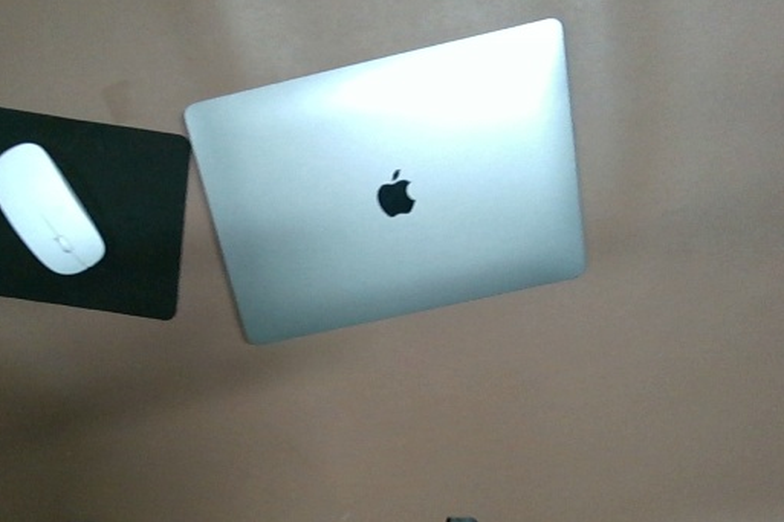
Question: Set the gripper width for the silver-grey laptop at (396,185): how wide is it?
Answer: Roughly 20.9 cm

Question: Please report the distance between the lens and the silver-grey laptop at (396,185).
Answer: Roughly 48.9 cm

Question: The length of the silver-grey laptop at (396,185) is what?
Answer: Roughly 30.3 cm

